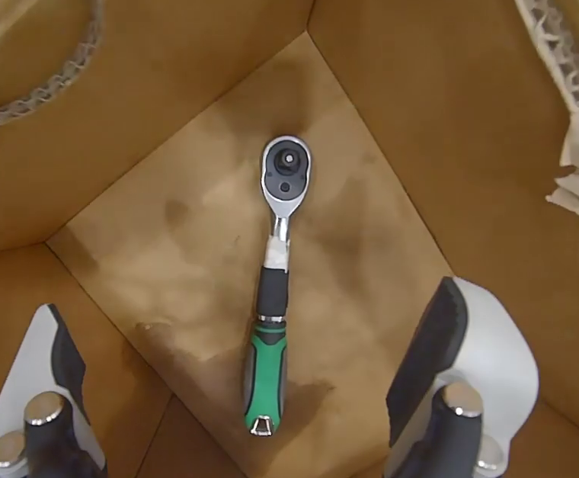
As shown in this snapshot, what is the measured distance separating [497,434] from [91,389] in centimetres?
20.1

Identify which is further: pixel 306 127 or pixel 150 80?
pixel 306 127

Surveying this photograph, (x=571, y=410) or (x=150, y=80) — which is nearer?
(x=150, y=80)

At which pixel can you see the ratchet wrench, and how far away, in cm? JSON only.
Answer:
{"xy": [273, 284], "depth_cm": 24.3}

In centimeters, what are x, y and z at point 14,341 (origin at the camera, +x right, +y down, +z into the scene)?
(-13.7, 5.2, 16.8)

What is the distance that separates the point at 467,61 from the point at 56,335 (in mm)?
150

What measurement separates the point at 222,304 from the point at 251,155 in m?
0.106

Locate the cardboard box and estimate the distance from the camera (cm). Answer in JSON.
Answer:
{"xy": [495, 114], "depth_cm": 12.9}

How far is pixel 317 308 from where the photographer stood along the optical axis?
26.5cm

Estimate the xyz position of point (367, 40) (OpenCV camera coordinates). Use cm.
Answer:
(3.6, -9.0, 17.6)

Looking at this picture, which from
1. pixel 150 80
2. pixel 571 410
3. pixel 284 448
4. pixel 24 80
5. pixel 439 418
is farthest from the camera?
pixel 284 448

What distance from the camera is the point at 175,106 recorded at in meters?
0.197

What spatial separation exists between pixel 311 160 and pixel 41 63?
17.3cm

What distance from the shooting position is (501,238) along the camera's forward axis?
0.582 ft

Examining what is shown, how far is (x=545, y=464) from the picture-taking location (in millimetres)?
217

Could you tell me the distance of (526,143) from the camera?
0.125 metres

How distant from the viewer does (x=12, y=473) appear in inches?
2.80

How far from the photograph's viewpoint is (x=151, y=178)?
0.245 m

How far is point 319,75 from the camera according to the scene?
245 mm
